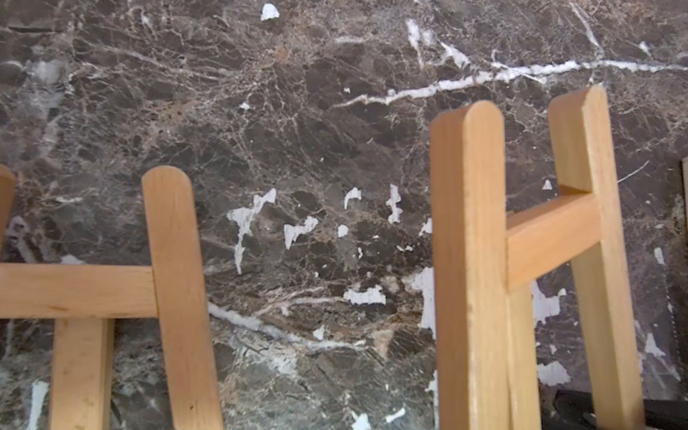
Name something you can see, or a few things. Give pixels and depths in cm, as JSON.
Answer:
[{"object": "tabletop", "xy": [257, 98], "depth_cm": 20.5}]

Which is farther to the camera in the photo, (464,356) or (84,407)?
(84,407)

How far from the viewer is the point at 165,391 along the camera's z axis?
0.540 ft

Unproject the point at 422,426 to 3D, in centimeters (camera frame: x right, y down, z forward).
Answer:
(4.2, 10.6, 19.9)

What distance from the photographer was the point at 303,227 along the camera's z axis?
0.655 feet

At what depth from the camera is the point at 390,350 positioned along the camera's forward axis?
0.20 meters

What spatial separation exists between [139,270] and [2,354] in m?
0.07

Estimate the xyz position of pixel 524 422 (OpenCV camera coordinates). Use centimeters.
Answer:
(5.9, 6.3, 12.3)

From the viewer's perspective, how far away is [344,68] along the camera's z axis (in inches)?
8.84

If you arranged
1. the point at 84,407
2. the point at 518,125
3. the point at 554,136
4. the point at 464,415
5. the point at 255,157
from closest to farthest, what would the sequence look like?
the point at 464,415 → the point at 84,407 → the point at 554,136 → the point at 255,157 → the point at 518,125

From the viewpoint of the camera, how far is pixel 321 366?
0.19 meters

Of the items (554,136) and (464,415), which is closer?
(464,415)

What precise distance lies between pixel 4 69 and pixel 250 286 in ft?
0.47

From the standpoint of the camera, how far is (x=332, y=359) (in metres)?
0.19

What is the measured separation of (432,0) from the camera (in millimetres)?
252

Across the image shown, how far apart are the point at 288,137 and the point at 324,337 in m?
0.10

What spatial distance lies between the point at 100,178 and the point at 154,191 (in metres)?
0.05

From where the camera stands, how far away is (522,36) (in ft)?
0.88
